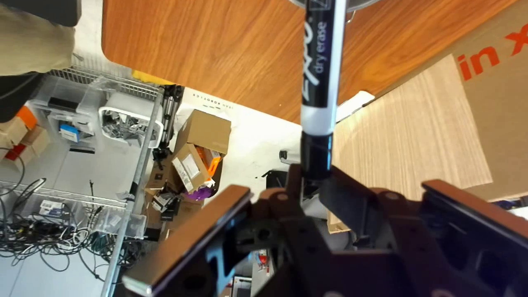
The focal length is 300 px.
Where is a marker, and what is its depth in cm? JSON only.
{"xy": [327, 65], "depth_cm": 12.8}
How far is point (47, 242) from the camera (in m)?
1.143
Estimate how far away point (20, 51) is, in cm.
74.0
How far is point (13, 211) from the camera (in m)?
1.096
